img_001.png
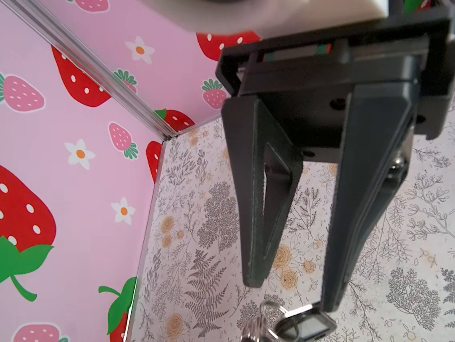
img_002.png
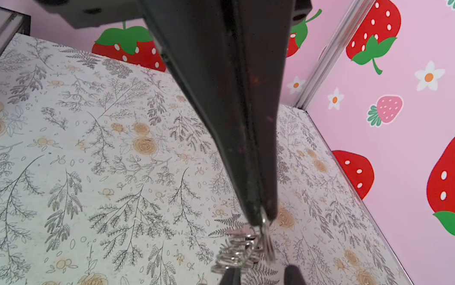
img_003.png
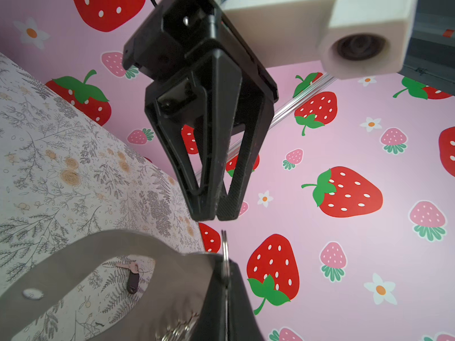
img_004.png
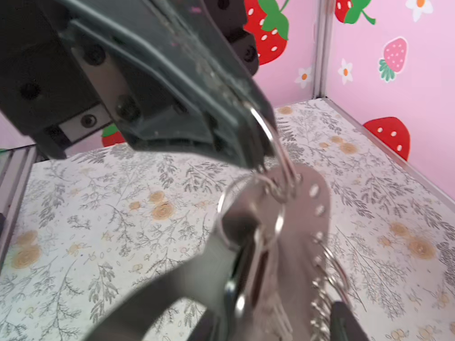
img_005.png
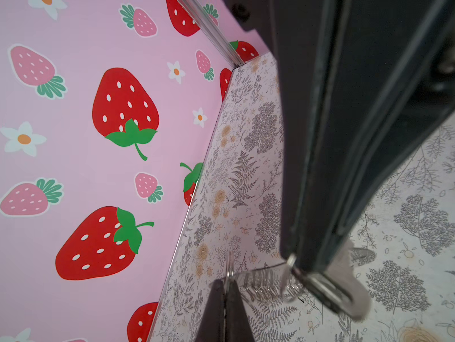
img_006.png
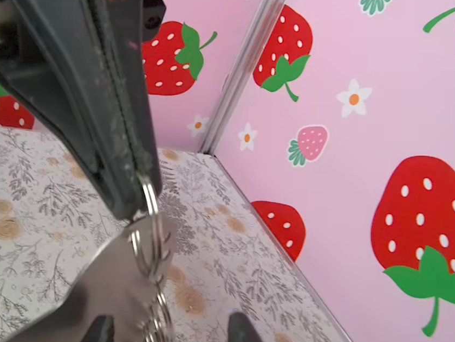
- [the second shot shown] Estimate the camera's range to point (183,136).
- 56.6 cm
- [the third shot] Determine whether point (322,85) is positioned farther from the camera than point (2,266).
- Yes
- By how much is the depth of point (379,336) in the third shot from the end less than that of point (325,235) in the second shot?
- 16.3 cm
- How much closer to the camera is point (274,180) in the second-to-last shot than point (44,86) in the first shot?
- 17.2 cm
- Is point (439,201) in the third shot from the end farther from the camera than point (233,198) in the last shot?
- No
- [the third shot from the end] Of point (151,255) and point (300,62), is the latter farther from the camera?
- Yes
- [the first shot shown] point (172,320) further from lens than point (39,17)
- No
